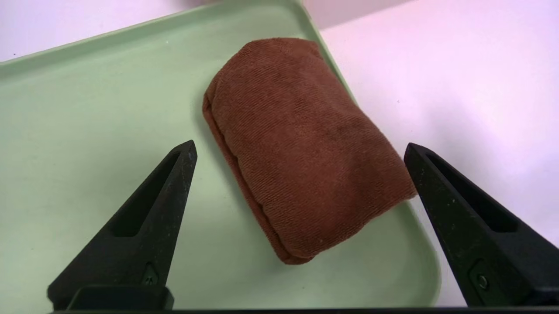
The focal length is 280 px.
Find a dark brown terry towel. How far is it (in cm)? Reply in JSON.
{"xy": [317, 166], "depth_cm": 14.1}
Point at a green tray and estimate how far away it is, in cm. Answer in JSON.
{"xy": [101, 95], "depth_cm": 21.0}
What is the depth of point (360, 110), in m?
0.17
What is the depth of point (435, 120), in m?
0.23
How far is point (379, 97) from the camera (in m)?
0.23
